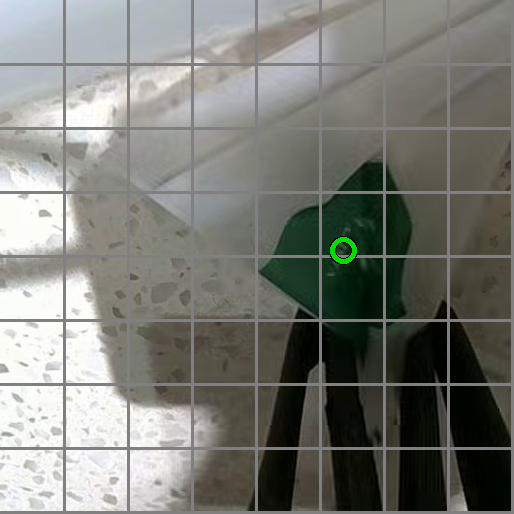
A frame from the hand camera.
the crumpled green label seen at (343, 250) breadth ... 0.9 inches
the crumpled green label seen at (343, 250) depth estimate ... 4.3 inches
